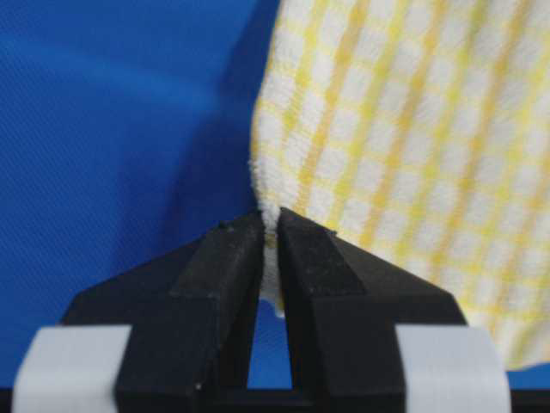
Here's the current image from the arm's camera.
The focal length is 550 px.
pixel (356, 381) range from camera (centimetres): 6.7
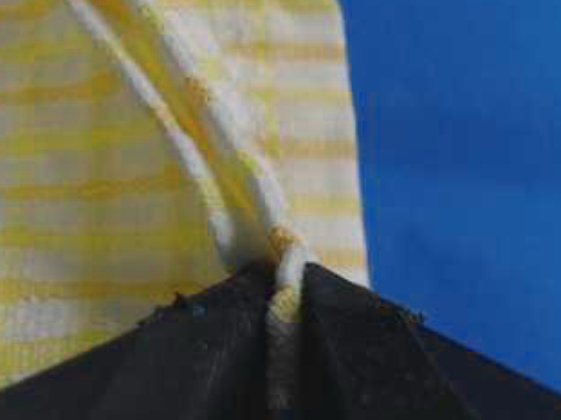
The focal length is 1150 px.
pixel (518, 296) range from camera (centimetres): 25.4
